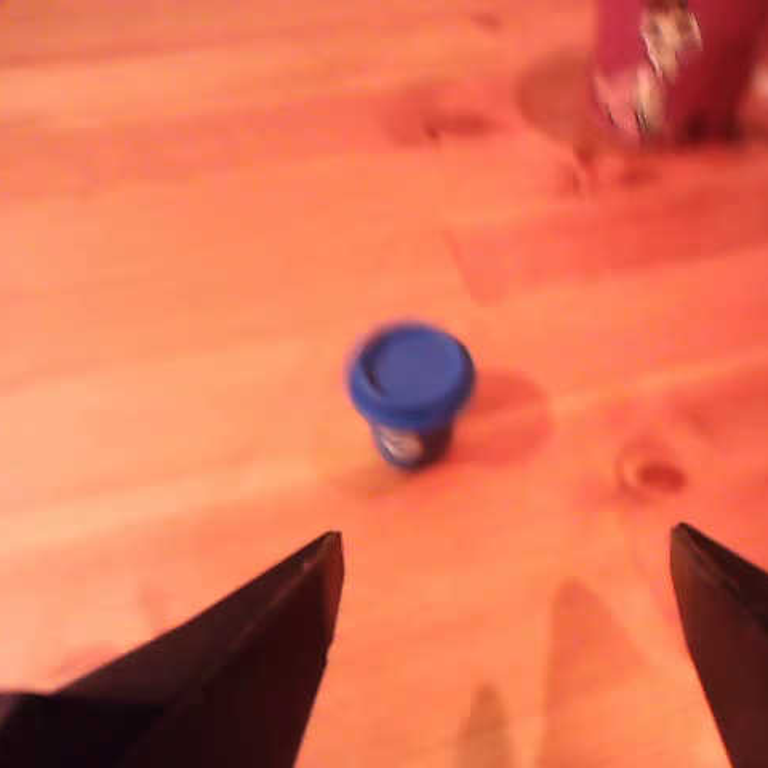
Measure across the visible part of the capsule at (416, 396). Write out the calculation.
Actual size ≈ 3.3 cm
Edges: (349, 367), (458, 415)
Apparent size = √((458 - 349)² + (415 - 367)²) = 119 px
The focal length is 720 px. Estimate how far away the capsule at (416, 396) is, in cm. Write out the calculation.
Depth = focal length × actual size / apparent size = 720 × 3.3 / 119 = 20.0 cm
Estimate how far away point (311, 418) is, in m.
0.238
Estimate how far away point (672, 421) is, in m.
0.245
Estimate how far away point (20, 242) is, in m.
0.273
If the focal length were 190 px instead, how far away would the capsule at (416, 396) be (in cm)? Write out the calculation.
Depth = focal length × actual size / apparent size = 190 × 3.3 / 119 = 5.3 cm
